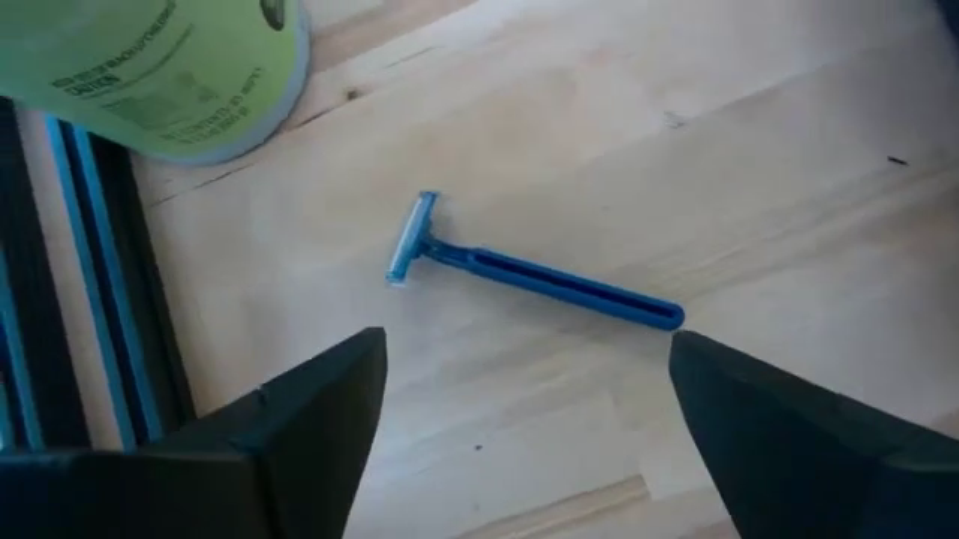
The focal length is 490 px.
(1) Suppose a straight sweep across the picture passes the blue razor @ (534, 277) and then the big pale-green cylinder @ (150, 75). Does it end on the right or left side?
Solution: Left.
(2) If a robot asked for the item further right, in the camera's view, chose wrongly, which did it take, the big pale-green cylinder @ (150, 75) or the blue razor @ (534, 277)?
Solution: The big pale-green cylinder.
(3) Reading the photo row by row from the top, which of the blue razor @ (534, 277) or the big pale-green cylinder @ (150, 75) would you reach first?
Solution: The big pale-green cylinder.
